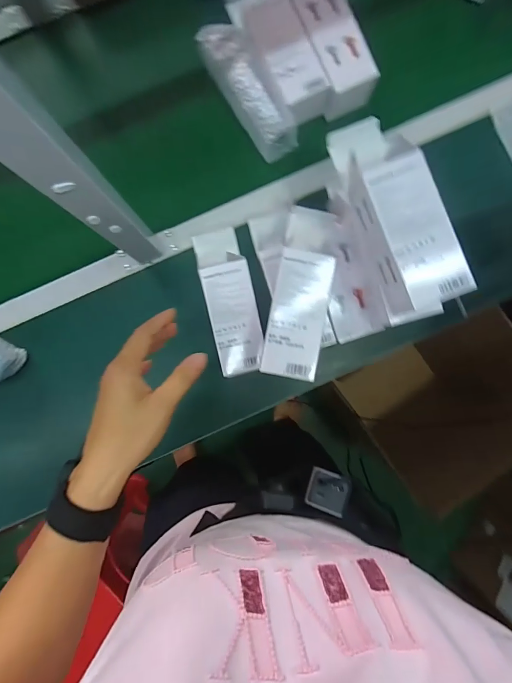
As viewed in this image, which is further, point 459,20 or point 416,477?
point 416,477

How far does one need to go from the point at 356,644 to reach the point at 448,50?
0.844 metres

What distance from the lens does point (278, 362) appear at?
468 mm

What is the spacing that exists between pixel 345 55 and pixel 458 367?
2.991 ft

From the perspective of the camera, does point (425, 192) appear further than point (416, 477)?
No

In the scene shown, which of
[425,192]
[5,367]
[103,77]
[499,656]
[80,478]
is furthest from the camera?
[103,77]

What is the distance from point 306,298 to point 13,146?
32.4cm

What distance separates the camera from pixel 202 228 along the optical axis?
600 mm

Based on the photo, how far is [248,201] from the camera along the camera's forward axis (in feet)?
1.945

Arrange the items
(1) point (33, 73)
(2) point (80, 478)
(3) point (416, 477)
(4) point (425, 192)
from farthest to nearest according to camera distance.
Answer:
1. (3) point (416, 477)
2. (1) point (33, 73)
3. (4) point (425, 192)
4. (2) point (80, 478)

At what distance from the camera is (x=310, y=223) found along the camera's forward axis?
52.6 centimetres

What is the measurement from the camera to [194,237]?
0.589 m

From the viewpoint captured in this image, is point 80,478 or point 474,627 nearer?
point 474,627

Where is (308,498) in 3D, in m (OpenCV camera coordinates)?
(0.063, 0.189, 0.438)

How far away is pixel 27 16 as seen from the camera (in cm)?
57.7

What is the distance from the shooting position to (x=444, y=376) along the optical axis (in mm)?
1159

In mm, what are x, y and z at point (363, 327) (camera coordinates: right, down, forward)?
(160, -21, 536)

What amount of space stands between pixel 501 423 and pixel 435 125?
809 millimetres

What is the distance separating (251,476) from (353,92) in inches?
46.74

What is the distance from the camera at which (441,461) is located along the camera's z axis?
3.855 feet

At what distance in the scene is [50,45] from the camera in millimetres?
622

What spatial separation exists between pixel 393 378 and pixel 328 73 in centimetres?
100.6

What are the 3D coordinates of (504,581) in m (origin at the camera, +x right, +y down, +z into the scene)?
(0.738, 0.711, 1.074)
